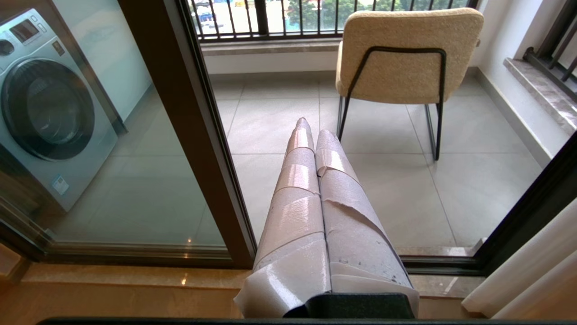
Prompt: Give me the depth of pixel (15, 72).
A. 0.29 m
B. 0.61 m
Response: B. 0.61 m

Prompt: depth from camera for pixel (221, 132)
A. 0.40 m
B. 0.75 m
Response: B. 0.75 m

Prompt: How far is pixel (75, 287) from pixel (447, 28)?
A. 1.24 m
B. 3.90 m
C. 1.82 m
D. 2.66 m
Response: C. 1.82 m

Prompt: Quick one: depth of pixel (457, 211)?
A. 2.01 m
B. 1.42 m
Response: B. 1.42 m

Prompt: Estimate depth: pixel (416, 65).
A. 0.75 m
B. 1.25 m
Response: B. 1.25 m

